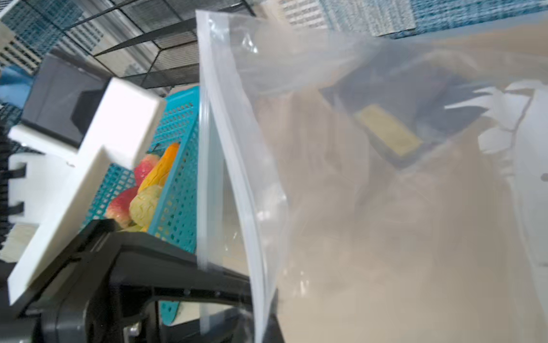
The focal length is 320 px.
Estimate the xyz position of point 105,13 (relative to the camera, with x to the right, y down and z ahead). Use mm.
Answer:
(-355, -312, 646)

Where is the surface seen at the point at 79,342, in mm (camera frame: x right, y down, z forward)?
(-64, 53, 107)

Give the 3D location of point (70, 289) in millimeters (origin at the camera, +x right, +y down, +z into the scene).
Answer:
(-75, 40, 117)

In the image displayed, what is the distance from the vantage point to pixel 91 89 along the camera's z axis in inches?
4.74

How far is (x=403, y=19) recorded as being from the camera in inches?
19.02

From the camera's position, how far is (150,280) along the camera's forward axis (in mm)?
137

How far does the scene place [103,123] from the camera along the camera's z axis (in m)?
0.12

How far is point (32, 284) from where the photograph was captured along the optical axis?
0.404ft

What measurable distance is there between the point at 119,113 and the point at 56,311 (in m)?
0.07

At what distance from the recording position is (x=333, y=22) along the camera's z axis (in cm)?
53.3

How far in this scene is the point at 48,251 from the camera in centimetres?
12.6

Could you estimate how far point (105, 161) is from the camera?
0.425 ft

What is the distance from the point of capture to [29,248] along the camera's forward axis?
0.12 m
